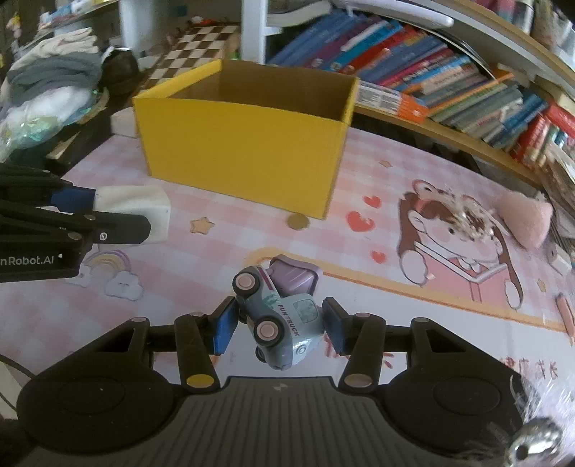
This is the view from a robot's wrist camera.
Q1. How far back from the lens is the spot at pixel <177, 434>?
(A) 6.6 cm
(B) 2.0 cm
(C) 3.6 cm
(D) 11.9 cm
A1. (C) 3.6 cm

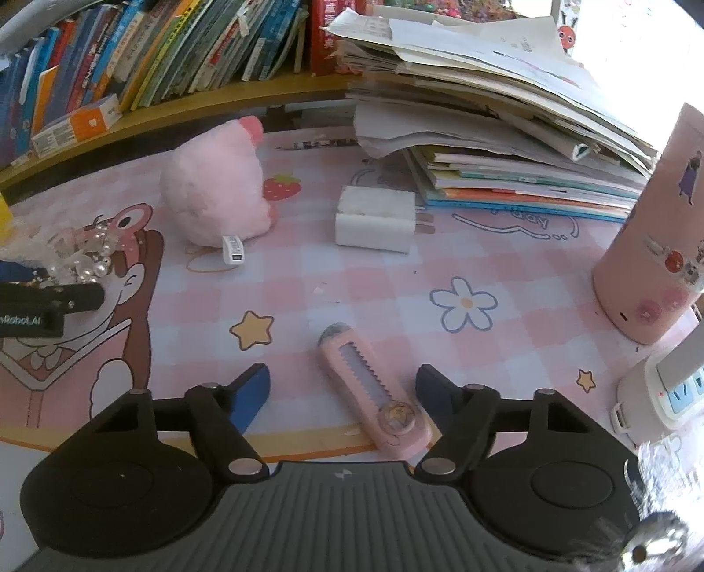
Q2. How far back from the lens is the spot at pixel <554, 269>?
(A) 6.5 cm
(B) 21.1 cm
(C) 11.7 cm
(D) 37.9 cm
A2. (B) 21.1 cm

